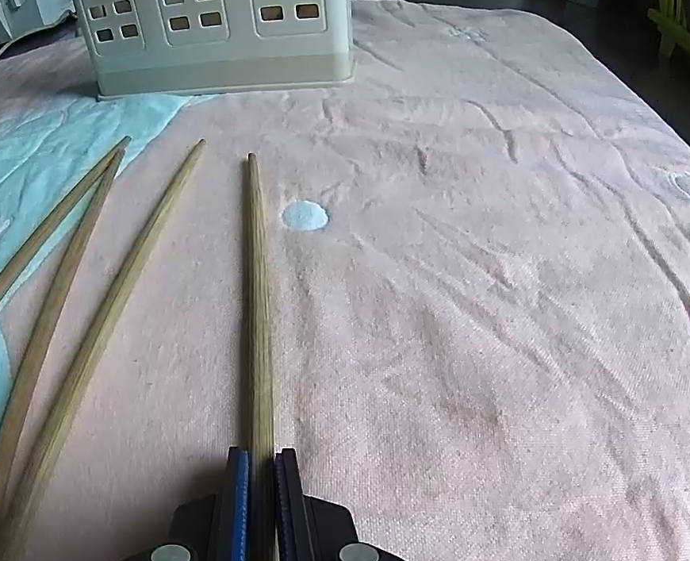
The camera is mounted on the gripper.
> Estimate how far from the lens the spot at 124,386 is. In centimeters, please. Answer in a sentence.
The depth of the spot at 124,386 is 14.0 centimeters.
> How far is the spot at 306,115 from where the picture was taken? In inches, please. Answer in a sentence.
Measured from the camera, the spot at 306,115 is 10.5 inches away.
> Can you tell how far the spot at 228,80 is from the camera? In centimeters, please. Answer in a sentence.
Looking through the camera, the spot at 228,80 is about 30.6 centimeters away.
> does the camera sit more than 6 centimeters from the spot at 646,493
Yes.
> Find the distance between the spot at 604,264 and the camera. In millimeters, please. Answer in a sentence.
From where the picture was taken, the spot at 604,264 is about 184 millimeters away.
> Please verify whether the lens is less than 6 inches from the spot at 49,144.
No.
